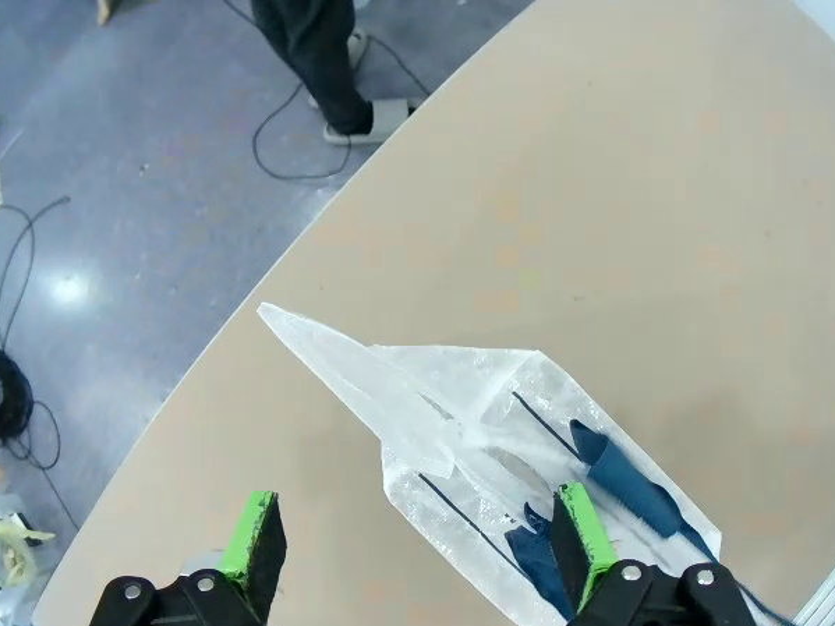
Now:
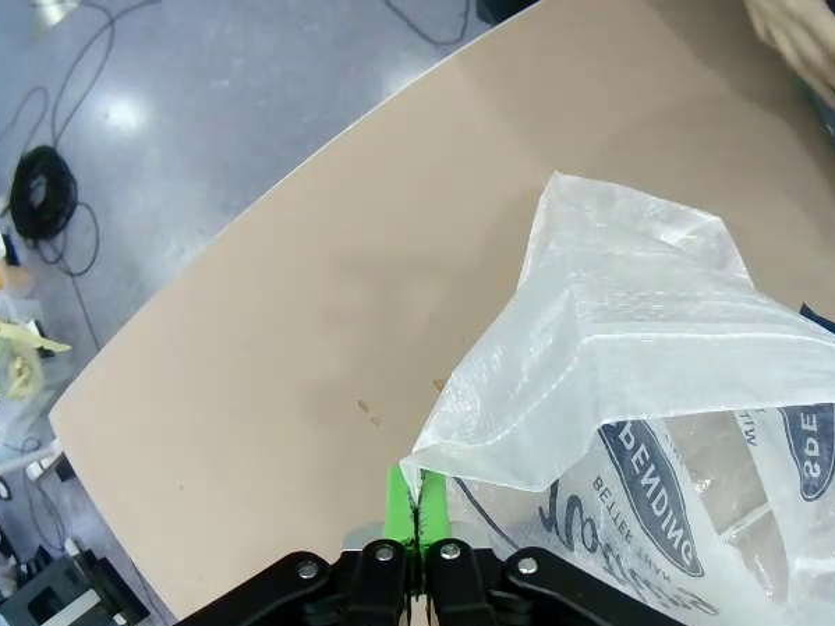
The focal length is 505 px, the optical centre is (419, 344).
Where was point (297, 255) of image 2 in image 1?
[157, 505]
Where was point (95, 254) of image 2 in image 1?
[59, 447]
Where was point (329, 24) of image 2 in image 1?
[216, 204]
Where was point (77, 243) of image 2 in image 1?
[41, 438]
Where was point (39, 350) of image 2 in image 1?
[27, 540]
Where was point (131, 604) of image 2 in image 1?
out of view
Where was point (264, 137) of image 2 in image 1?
[181, 323]
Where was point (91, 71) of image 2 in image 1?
[21, 274]
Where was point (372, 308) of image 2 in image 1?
[215, 540]
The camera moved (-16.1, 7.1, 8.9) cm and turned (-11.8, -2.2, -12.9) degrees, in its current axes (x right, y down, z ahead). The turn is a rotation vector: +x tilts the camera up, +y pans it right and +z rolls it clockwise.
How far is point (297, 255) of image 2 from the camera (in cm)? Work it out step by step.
Match in image 1: (157, 505)
Lens distortion: too large to triangulate
Depth ≈ 35.4 cm
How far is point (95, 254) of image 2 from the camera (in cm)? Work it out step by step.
Match in image 1: (59, 447)
Lens distortion: too large to triangulate
Depth ≈ 139.4 cm
